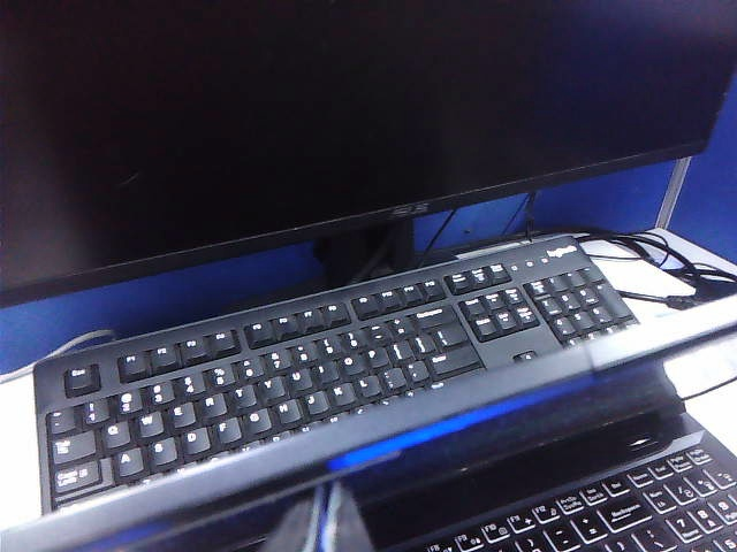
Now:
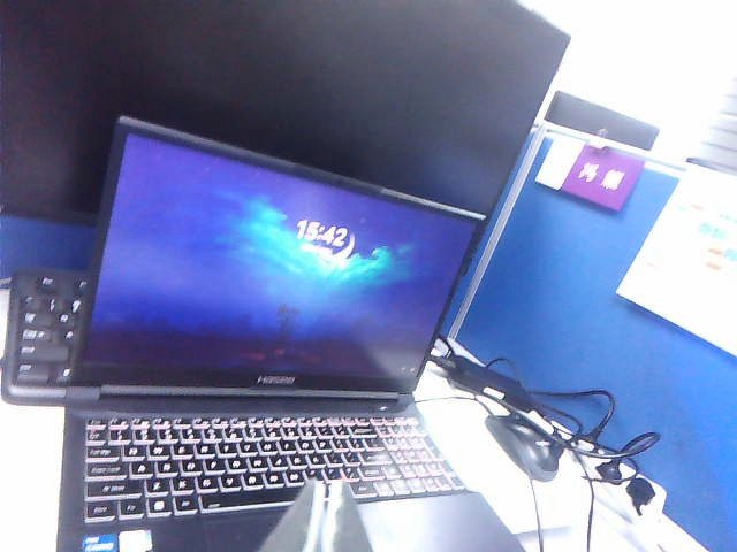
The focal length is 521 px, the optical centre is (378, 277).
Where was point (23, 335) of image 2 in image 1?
[56, 479]
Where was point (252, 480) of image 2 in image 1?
out of view
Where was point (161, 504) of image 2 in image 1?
out of view
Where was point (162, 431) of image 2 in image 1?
out of view
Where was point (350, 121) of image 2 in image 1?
out of view
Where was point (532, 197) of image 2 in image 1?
out of view
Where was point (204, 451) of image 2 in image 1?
out of view
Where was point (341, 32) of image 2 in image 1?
out of view
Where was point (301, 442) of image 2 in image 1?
out of view
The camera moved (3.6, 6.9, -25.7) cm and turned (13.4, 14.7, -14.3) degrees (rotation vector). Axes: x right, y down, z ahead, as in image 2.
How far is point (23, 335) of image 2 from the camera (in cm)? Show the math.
Match in image 1: (56, 479)
Lens distortion: small
With the camera's turn undone = (56, 479) rotated by (-13.4, -14.7, 14.3) degrees = (-316, 568)
Parallax in x = -316 - 23 = -339 px
Pixels from centre = -316 - 378 = -694 px
Depth = (focal length * move right - pixels from centre * move ahead) / parallax = (521 * 3.6 - (-694) * (-25.7)) / (-339) = (1875.6 - 17835.8) / (-339) = -15960.2 / (-339) = 47.1 cm
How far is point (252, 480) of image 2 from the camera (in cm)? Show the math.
Match in image 1: out of view, so can't triangulate
Estimated depth ≈ 42.5 cm
